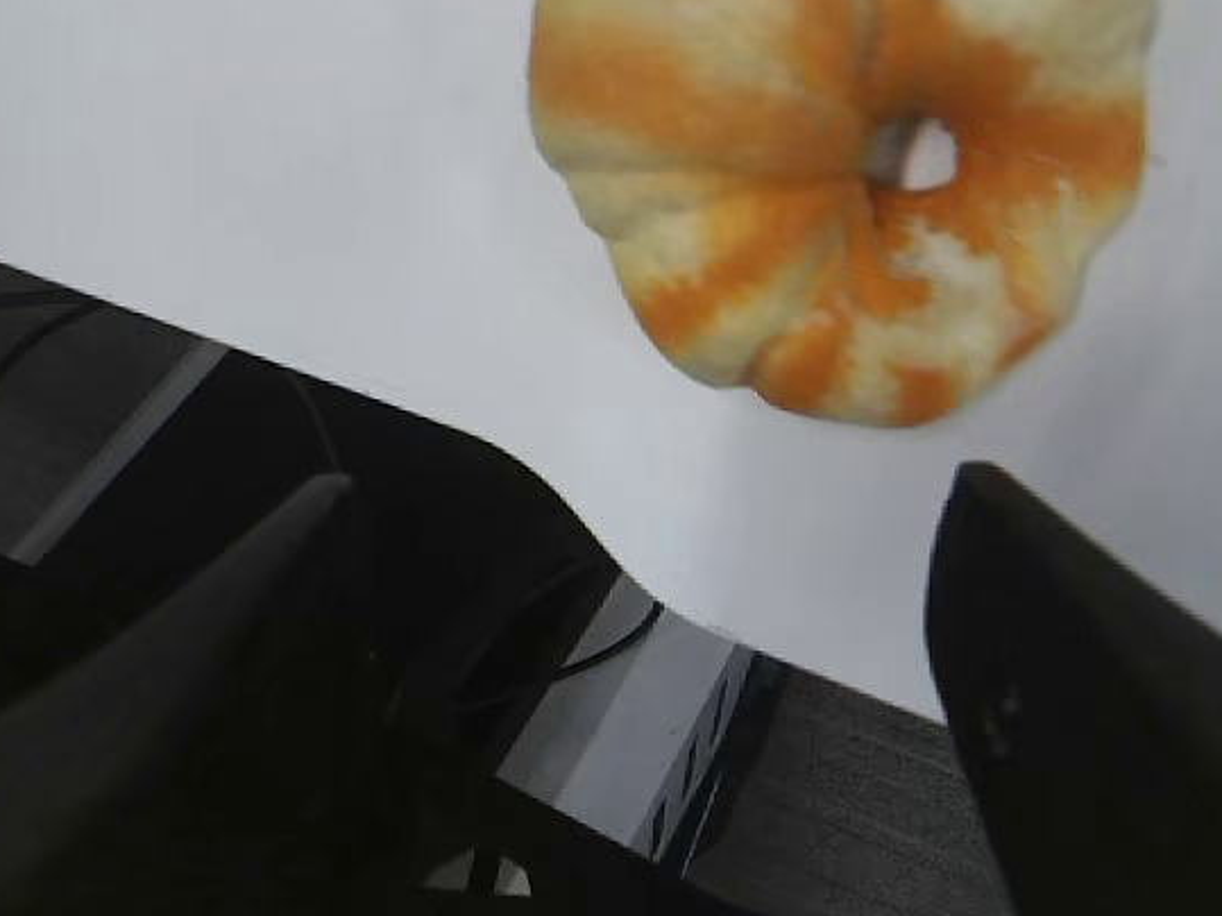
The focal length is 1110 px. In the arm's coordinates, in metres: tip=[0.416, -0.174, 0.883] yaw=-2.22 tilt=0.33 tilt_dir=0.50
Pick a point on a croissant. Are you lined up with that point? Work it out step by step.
Croissant: pixel (828, 100)
Where the gripper would land: (760, 384)
Gap right in the picture ~ 0.010 m
Gap up in the picture ~ 0.045 m
Picture right, in the arm's axes = (cos(yaw), sin(yaw)) = (cos(-2.22), sin(-2.22)) = (-0.605, -0.797)
Picture up, in the arm's axes = (-sin(yaw), cos(yaw)) = (0.797, -0.605)
Move = gap right * picture right + gap up * picture up = 0.010 * (-0.605, -0.797) + 0.045 * (0.797, -0.605) = (0.030, -0.035) m
New position = tip + move = (0.416, -0.174) + (0.030, -0.035) = (0.446, -0.209) m
Distance to move = sqrt(0.030**2 + (-0.035)**2) = 0.046 m
Lined up (within 0.02 m)? 0.046 >= 0.02, so no
